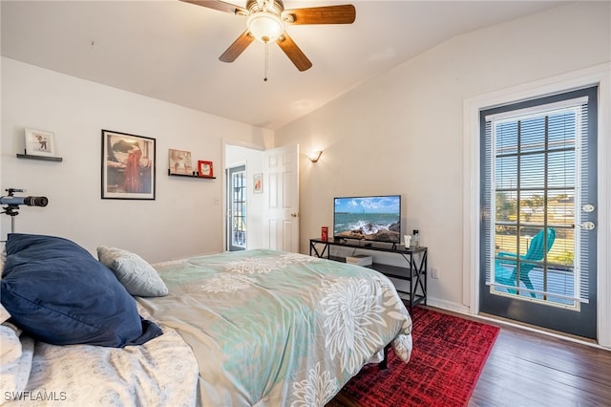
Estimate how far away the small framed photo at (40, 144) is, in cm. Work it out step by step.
Opposite edges: (25, 142), (54, 142)
Real span ≈ 29.1 cm
Span in pixels = 54 - 25 = 29 px
Focal length ≈ 270 px
Depth = focal length * real span / span in pixels = 270 * 29.1 / 29 = 270.9 cm
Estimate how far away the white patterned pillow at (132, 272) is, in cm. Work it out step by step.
Opposite edges: (96, 249), (167, 294)
Real span ≈ 41.5 cm
Span in pixels = sqrt((167 - 96)^2 + (294 - 249)^2) = 84 px
Depth = focal length * real span / span in pixels = 270 * 41.5 / 84 = 133.4 cm
